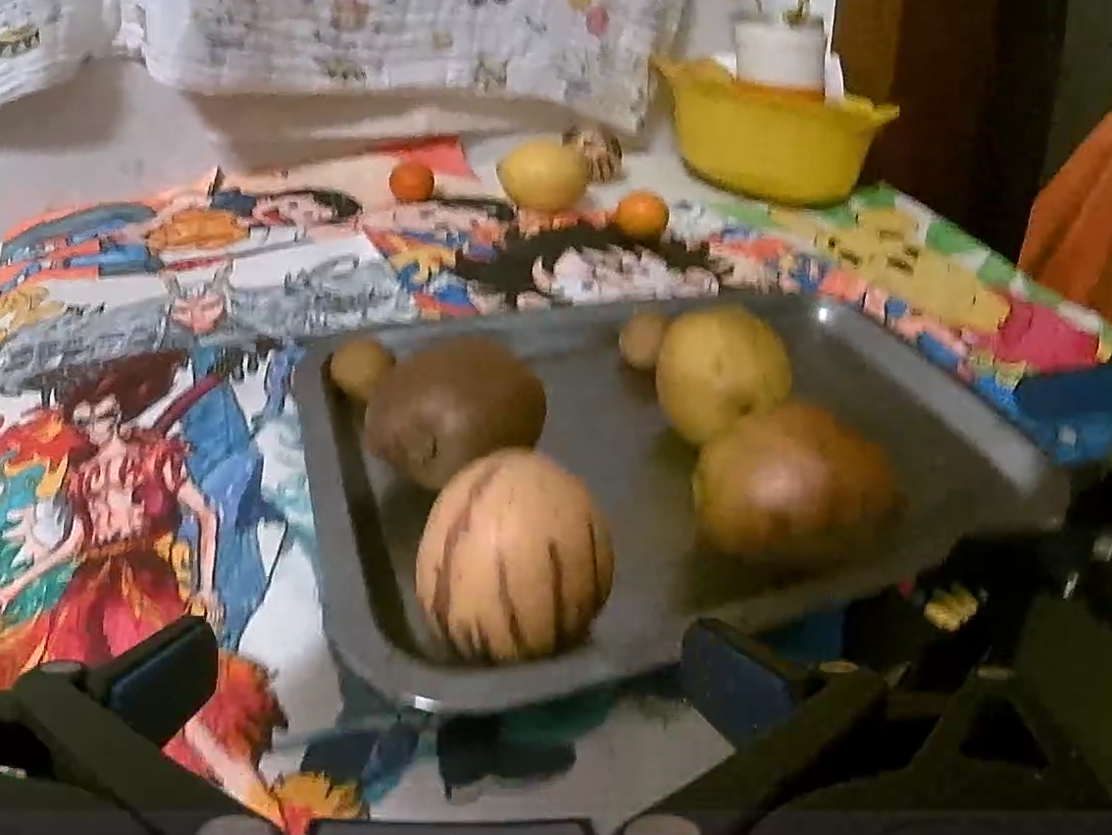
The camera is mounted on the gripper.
Input: Width across the brown-striped round fruit at pixel x=516, y=565, please.
Output: To grasp the brown-striped round fruit at pixel x=516, y=565, the gripper must open about 4.9 cm.
Input: Which is the far one, the small orange at pixel x=412, y=181 or the brown-striped round fruit at pixel x=516, y=565?
Output: Between the small orange at pixel x=412, y=181 and the brown-striped round fruit at pixel x=516, y=565, the more distant from the lens is the small orange.
Input: Which object, the round yellow fruit at pixel x=723, y=366 or the yellow plastic bowl at pixel x=787, y=149, has more distance to the camera?
Output: Of the round yellow fruit at pixel x=723, y=366 and the yellow plastic bowl at pixel x=787, y=149, the more remote from the camera is the yellow plastic bowl.
